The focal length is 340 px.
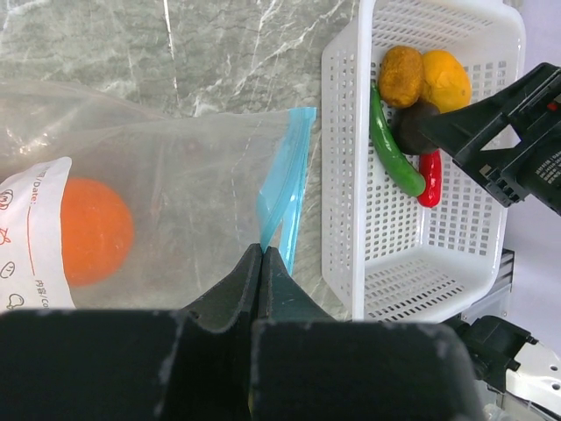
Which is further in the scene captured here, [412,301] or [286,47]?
[412,301]

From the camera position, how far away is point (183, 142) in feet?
1.042

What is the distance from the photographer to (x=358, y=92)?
0.286 meters

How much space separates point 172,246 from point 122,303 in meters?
0.067

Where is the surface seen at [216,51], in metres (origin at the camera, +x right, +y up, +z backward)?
(-0.058, 0.151, -0.318)

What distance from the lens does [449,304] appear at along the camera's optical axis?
423 mm

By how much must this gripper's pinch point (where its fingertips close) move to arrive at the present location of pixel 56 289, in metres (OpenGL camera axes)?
(-0.098, -0.018, -0.009)

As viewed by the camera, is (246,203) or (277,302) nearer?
(277,302)

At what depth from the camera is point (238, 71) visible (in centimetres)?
33.3

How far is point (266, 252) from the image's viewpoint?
0.445ft

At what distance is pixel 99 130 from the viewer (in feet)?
0.920

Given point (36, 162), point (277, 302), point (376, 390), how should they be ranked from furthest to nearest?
point (36, 162) → point (277, 302) → point (376, 390)

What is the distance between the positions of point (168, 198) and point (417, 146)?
0.291m

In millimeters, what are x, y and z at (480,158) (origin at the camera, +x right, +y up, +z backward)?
(186, 50, -315)

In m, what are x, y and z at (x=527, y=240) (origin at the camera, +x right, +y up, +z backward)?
(0.497, -0.056, -0.679)

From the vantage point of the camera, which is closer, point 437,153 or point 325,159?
point 325,159

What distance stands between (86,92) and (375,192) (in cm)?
34.0

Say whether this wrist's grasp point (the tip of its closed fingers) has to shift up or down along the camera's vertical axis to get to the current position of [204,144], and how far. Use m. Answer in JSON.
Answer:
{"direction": "up", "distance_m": 0.083}

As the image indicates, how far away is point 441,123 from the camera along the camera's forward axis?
0.347 metres

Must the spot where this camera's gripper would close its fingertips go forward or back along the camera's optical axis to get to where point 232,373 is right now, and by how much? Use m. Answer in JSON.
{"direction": "back", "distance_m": 0.095}

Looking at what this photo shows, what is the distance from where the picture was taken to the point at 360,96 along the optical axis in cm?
28.5

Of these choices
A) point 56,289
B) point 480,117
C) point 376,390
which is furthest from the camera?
point 480,117

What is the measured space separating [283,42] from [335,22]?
0.074 meters

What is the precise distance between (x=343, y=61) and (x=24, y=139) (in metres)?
0.272

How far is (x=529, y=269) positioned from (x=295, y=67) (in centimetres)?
64.6

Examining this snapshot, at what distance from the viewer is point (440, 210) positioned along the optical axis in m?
0.500

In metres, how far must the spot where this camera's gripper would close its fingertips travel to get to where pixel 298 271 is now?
0.272
